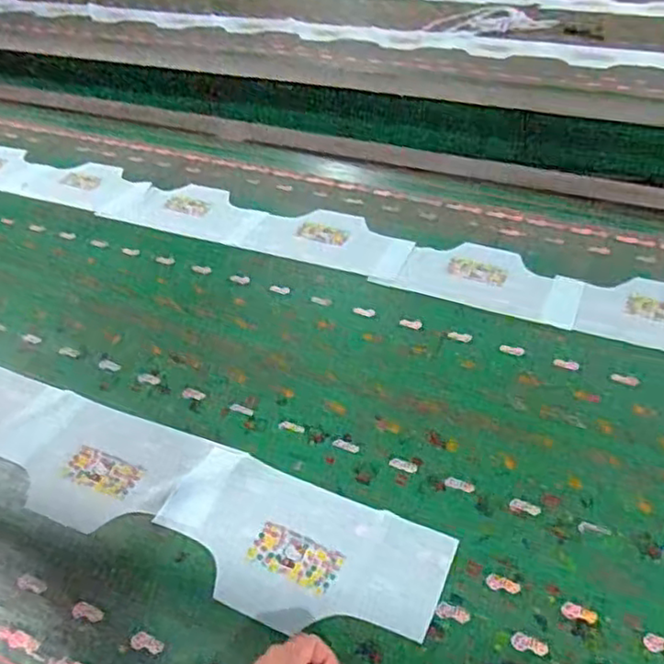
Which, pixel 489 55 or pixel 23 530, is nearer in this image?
pixel 23 530

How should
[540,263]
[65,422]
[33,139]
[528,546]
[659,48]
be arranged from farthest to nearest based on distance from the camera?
[659,48], [33,139], [540,263], [65,422], [528,546]

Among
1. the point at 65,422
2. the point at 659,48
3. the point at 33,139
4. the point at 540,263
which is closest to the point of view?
the point at 65,422

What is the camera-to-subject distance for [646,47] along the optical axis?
1.856 metres

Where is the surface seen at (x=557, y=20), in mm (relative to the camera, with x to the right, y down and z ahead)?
(675, -934, 1971)

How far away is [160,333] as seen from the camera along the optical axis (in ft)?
3.253

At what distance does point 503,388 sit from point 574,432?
105 millimetres

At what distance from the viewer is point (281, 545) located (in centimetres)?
72.1

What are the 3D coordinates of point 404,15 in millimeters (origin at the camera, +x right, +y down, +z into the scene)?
(254, -1112, 2303)

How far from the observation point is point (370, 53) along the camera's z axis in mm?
1971

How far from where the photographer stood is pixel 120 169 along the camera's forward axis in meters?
1.403

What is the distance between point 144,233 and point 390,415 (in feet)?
2.053

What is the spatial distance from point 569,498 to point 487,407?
6.19 inches

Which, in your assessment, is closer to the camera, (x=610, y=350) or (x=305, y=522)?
(x=305, y=522)

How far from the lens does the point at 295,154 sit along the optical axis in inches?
57.89

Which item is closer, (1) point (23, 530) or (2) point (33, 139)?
(1) point (23, 530)

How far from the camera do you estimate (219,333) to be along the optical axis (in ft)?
3.285

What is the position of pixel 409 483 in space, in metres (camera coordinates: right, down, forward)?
(0.092, 0.181, 0.783)

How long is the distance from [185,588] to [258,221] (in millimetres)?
724

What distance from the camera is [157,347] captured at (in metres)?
0.968

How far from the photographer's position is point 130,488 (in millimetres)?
789

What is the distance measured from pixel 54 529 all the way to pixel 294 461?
0.940 feet

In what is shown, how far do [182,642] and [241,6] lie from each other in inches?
96.05
